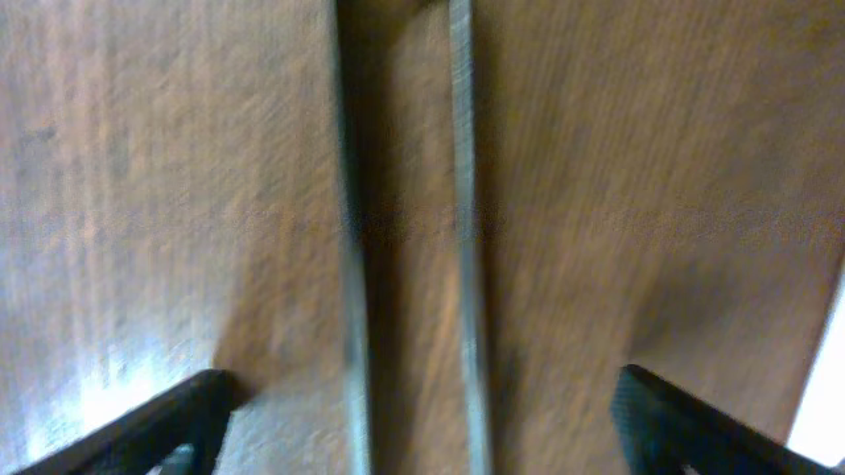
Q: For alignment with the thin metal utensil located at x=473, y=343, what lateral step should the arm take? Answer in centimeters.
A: right by 1.3 centimeters
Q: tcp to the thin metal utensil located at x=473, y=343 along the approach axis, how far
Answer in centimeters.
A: around 0.9 centimeters
